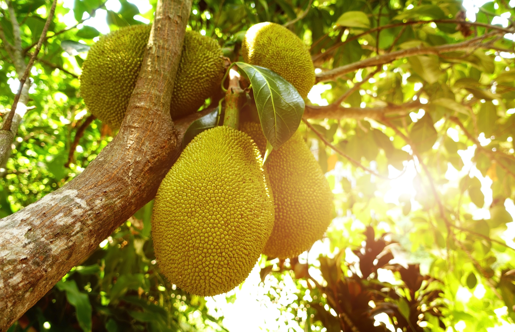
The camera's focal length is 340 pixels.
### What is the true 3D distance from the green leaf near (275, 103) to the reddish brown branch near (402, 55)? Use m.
0.606 m

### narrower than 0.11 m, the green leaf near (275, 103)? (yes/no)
yes

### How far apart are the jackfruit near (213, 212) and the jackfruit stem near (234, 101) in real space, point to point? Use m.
0.285 m

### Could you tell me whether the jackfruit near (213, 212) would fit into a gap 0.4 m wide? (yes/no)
yes

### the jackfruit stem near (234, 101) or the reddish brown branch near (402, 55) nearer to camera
the jackfruit stem

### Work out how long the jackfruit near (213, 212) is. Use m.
0.306 m

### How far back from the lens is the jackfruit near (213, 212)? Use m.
0.593 m

